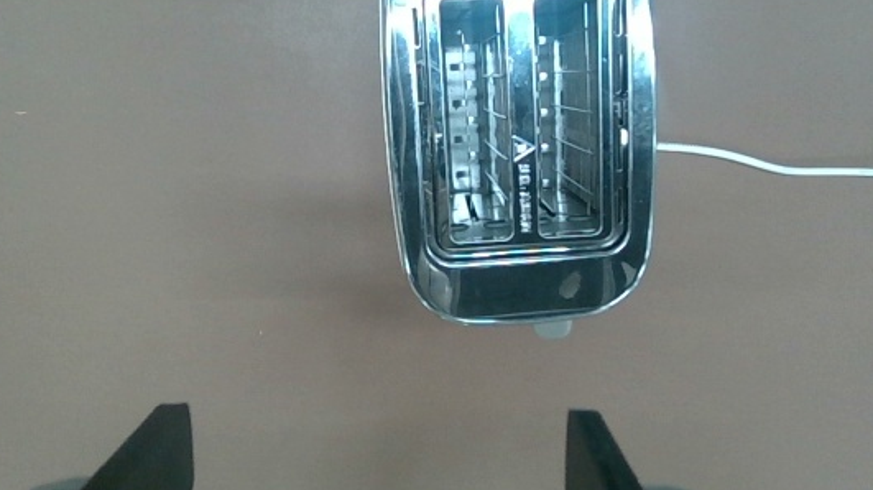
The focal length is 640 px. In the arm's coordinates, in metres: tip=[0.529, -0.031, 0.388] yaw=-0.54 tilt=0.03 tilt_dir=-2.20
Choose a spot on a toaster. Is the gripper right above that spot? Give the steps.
Toaster: pixel (520, 109)
Where the gripper would land: (405, 239)
Offset right in the picture ≈ 0.067 m
Offset up in the picture ≈ 0.075 m
Picture right, in the arm's axes = (cos(yaw), sin(yaw)) = (cos(-0.54), sin(-0.54)) = (0.858, -0.514)
Picture up, in the arm's axes = (-sin(yaw), cos(yaw)) = (0.514, 0.858)
Move = offset right * picture right + offset up * picture up = 0.067 * (0.858, -0.514) + 0.075 * (0.514, 0.858) = (0.096, 0.030) m
New position = tip + move = (0.529, -0.031) + (0.096, 0.030) = (0.625, -0.001) m
Distance to move = sqrt(0.096^2 + 0.030^2) = 0.101 m
Lined up (within 0.02 m)? 0.101 >= 0.02, so no
